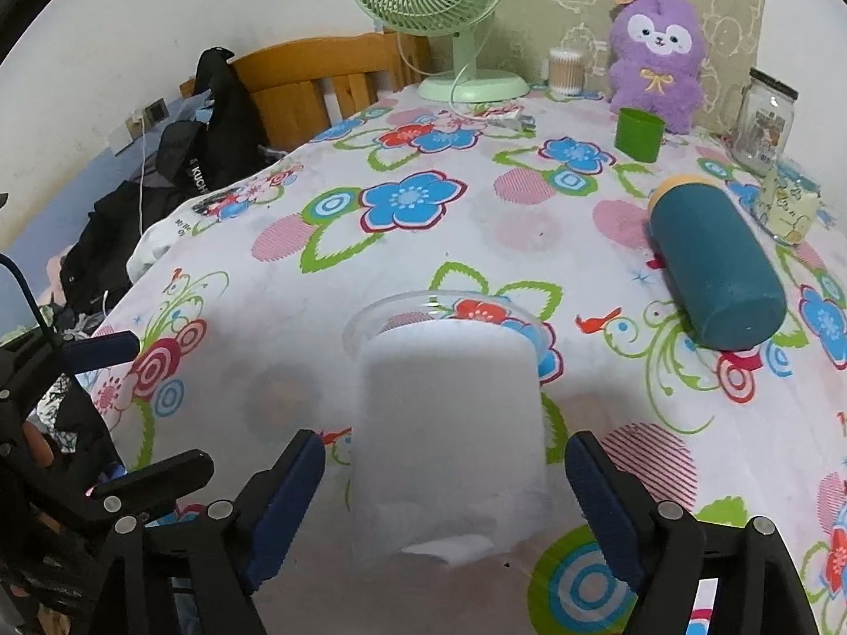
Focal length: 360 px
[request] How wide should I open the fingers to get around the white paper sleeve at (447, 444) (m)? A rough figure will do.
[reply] roughly 0.06 meters
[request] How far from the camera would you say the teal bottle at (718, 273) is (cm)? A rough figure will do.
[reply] roughly 15 centimeters
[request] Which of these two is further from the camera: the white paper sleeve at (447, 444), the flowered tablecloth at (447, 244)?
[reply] the flowered tablecloth
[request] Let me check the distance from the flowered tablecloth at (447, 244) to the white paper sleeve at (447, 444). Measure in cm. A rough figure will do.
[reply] roughly 17 centimeters
